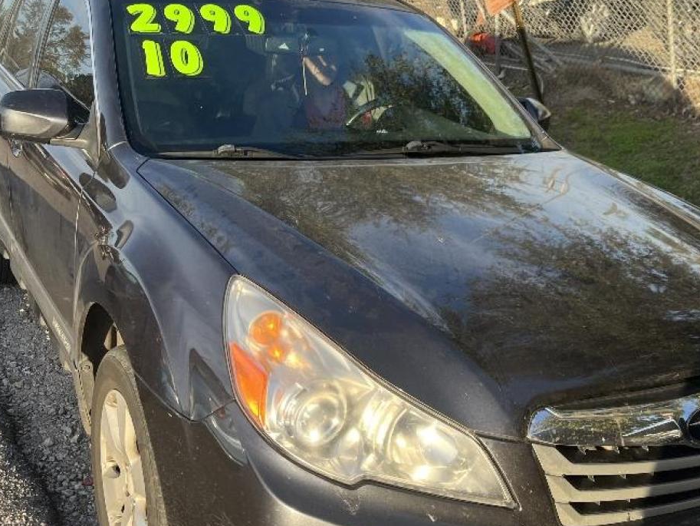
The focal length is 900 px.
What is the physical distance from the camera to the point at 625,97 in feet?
30.3

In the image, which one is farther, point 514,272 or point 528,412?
point 514,272

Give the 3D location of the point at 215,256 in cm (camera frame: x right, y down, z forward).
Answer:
(-33, -1, 224)

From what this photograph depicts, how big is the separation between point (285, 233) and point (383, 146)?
1.00 meters

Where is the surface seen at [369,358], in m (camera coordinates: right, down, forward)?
(0.04, 0.21, 1.94)

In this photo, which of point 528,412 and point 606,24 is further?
point 606,24

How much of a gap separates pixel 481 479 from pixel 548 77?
906cm

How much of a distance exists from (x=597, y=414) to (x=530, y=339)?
231 mm

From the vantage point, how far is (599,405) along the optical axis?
1953 millimetres

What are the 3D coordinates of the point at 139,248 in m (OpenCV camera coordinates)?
(-0.58, -0.04, 2.46)

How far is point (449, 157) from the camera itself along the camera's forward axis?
10.7 ft

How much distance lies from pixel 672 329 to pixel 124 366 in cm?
141

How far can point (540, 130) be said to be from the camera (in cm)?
372

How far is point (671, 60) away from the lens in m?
8.71

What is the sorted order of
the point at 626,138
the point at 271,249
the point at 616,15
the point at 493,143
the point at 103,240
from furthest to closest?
the point at 616,15
the point at 626,138
the point at 493,143
the point at 103,240
the point at 271,249

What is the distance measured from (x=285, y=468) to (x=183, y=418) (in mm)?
332

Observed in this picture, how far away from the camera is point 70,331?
3.04 meters

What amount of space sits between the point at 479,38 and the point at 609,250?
346 inches

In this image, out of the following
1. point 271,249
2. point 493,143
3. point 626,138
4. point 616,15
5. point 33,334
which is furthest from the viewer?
point 616,15

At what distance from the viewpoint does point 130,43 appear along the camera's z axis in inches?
127

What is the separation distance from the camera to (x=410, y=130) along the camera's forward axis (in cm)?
340

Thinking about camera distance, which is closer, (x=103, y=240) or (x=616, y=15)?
(x=103, y=240)

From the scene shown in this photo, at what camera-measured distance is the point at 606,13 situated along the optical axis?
974 centimetres
